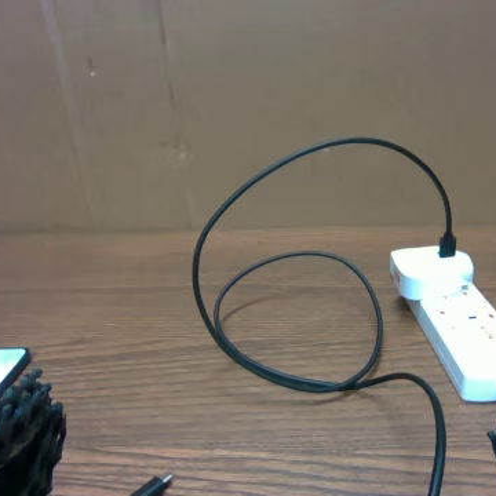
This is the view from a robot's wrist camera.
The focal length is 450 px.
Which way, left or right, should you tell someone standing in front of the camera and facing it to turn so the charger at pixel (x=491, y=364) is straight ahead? left
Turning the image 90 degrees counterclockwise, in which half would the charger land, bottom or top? top
